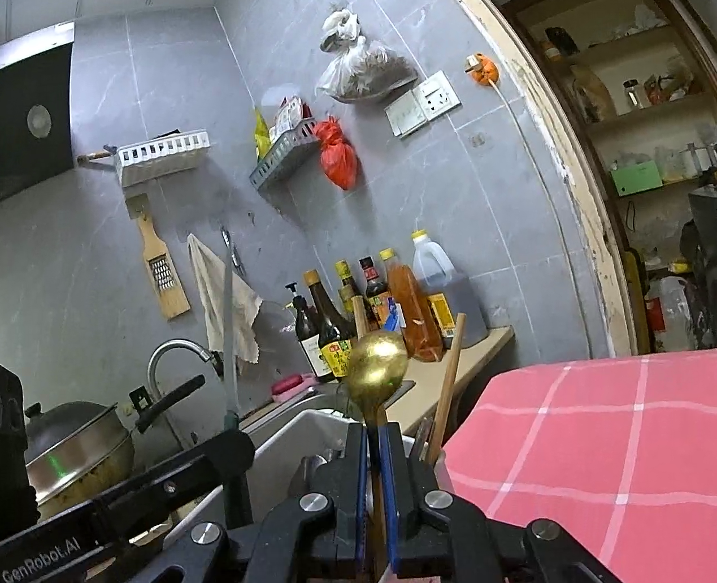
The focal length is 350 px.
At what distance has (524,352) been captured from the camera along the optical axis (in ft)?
2.17

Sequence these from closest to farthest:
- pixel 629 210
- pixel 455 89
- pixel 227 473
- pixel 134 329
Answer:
pixel 227 473 → pixel 455 89 → pixel 134 329 → pixel 629 210

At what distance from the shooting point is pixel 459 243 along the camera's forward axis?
2.303 feet

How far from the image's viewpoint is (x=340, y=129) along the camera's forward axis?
813 millimetres

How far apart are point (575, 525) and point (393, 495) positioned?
20.8 centimetres

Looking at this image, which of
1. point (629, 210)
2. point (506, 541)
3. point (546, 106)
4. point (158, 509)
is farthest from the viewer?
point (629, 210)

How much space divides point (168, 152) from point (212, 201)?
0.20 metres

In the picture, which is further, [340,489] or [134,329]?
[134,329]

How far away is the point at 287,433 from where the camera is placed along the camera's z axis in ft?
0.54

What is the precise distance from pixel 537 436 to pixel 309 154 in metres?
0.86

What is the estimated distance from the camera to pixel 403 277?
666 millimetres

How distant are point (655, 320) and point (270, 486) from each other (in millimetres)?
1510

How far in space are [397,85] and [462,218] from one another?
0.31 metres

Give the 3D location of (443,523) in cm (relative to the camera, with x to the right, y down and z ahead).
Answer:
(1.9, 5.0, 6.2)

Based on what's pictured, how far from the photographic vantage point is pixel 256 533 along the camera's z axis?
0.200ft

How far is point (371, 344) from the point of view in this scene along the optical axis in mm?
134

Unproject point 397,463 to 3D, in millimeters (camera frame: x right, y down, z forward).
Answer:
(11, 47, 87)

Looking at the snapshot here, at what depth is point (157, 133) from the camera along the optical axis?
0.82 metres

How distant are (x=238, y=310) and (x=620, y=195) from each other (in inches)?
63.14

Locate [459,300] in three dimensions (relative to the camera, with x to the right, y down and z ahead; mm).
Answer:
(195, 15, 654)

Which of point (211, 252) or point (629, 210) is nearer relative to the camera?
point (211, 252)

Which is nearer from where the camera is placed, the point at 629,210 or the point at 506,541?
the point at 506,541

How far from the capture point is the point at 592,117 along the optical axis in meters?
1.26
